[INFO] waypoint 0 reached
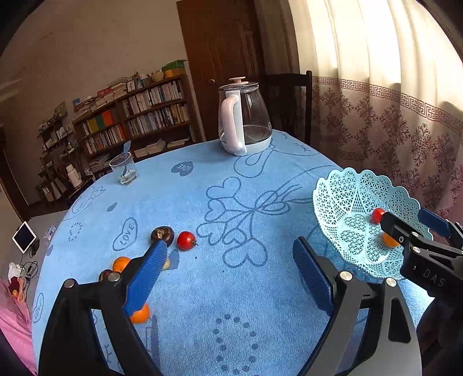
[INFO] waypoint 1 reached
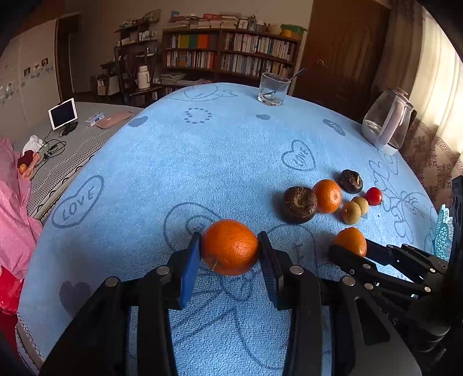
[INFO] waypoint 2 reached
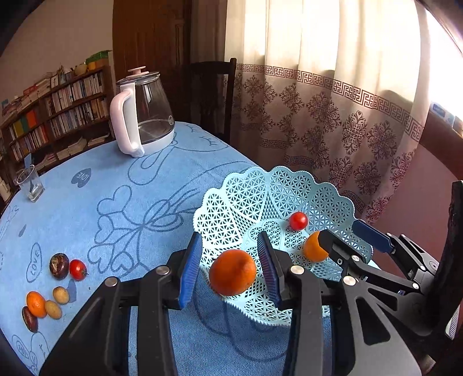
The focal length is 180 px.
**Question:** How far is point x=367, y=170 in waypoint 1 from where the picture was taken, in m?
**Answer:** 0.273

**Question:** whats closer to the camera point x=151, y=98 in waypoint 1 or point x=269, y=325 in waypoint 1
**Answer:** point x=269, y=325 in waypoint 1

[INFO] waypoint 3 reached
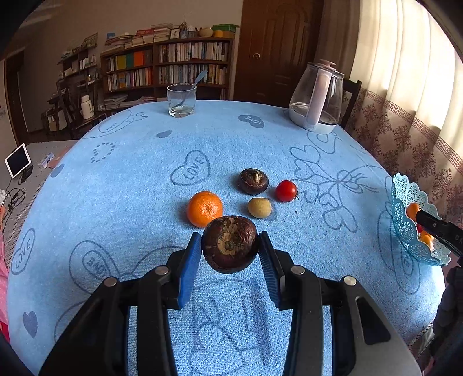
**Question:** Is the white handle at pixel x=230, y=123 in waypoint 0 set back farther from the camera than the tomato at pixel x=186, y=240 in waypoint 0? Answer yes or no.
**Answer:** Yes

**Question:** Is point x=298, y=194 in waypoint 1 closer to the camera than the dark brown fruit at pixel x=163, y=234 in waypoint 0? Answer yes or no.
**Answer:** Yes

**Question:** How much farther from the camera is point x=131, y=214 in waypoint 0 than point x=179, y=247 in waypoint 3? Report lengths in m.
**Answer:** 0.169

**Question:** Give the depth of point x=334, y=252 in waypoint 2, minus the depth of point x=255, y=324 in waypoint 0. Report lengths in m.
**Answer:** -0.036

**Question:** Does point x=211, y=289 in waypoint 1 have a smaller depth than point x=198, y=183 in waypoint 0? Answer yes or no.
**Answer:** Yes

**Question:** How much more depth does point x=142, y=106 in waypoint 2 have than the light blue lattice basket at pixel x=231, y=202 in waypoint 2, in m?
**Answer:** 0.089

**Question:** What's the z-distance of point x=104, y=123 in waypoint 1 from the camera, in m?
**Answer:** 0.897

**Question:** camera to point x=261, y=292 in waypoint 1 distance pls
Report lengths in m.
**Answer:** 0.124

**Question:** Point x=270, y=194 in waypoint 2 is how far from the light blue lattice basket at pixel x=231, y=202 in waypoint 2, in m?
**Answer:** 0.066

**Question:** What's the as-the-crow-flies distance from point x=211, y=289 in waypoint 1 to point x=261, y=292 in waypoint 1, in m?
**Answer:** 0.039

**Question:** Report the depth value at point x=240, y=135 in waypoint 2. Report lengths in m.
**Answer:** 1.164

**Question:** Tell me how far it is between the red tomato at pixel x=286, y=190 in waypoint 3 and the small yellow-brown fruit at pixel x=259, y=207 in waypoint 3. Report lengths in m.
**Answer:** 0.050

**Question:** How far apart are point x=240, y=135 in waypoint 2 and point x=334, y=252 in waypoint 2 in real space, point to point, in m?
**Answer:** 1.126

